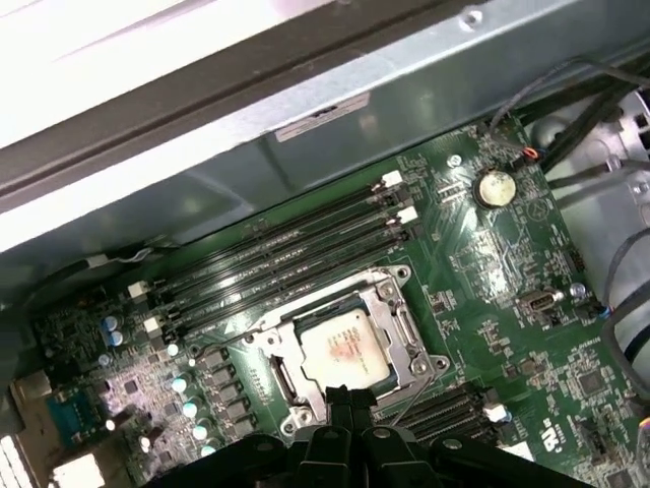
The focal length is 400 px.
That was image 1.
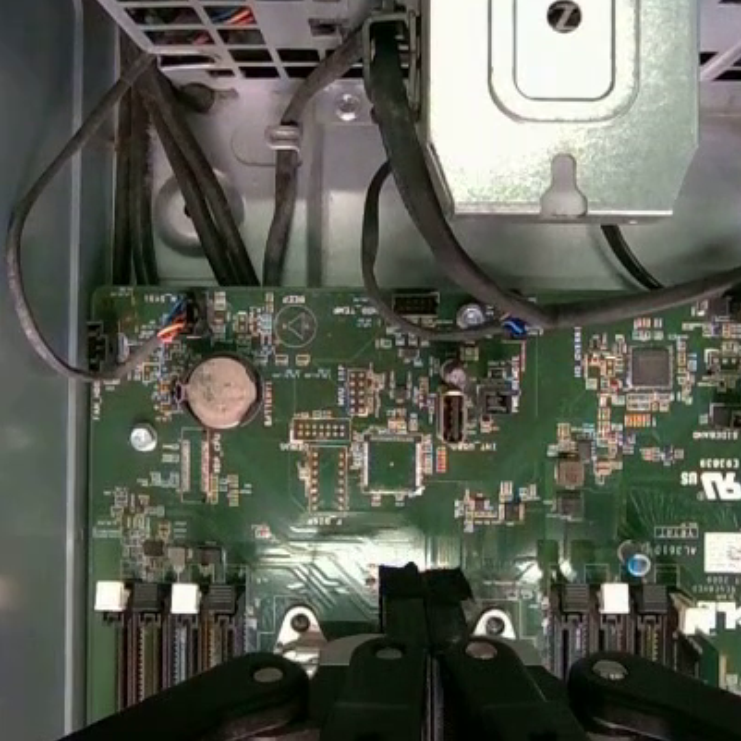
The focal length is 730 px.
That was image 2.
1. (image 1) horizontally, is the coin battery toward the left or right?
Right.
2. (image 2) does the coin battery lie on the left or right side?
Left.
